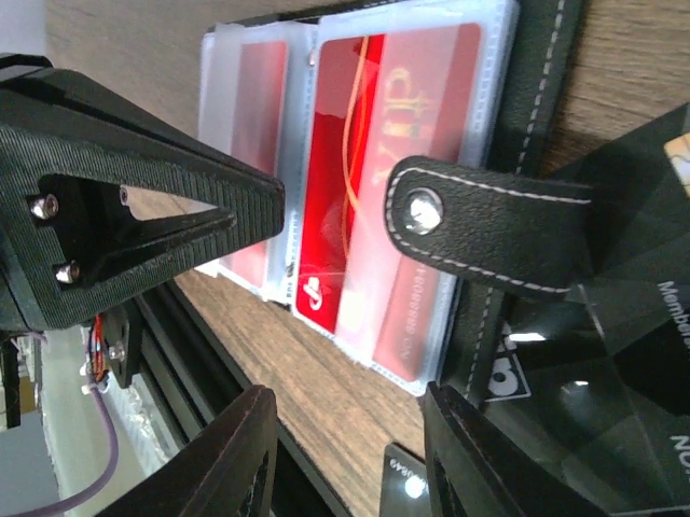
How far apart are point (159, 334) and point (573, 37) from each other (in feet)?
0.874

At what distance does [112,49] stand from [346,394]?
291 mm

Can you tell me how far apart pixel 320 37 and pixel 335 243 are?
0.201 feet

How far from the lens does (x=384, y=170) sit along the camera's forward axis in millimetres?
107

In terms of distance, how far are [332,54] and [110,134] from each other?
64mm

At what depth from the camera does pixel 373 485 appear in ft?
0.454

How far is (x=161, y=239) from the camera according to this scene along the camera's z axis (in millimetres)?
136

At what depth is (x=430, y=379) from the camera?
10.5 cm

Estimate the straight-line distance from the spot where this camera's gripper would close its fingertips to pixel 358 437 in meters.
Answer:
0.054

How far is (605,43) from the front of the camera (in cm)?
8.0

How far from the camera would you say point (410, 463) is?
12.5 cm

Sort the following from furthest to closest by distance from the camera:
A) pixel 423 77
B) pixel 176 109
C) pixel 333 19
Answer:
pixel 176 109
pixel 333 19
pixel 423 77

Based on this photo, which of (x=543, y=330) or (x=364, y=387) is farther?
(x=364, y=387)

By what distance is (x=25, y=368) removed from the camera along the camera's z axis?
1.081m

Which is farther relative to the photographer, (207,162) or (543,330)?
(207,162)

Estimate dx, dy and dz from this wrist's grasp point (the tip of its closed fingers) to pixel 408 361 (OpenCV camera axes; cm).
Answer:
(1.5, -0.8, 1.3)

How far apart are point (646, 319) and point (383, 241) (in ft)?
0.191

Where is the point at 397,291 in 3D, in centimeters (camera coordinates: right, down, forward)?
(1.4, 0.8, 10.7)

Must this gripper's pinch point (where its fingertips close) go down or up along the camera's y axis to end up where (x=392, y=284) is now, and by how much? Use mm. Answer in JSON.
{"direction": "up", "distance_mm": 28}

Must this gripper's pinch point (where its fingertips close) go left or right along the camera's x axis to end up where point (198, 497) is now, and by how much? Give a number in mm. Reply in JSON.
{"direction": "left", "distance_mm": 20}

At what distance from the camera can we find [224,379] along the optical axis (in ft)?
0.741

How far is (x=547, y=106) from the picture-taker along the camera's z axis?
0.275ft

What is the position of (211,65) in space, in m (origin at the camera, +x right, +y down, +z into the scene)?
(-0.050, -0.073, 0.159)

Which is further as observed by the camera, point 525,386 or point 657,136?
point 525,386

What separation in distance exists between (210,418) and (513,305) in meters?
0.183

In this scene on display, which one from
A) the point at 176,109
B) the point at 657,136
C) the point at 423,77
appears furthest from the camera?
the point at 176,109

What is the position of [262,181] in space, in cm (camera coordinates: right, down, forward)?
(-2.4, -2.3, 12.7)
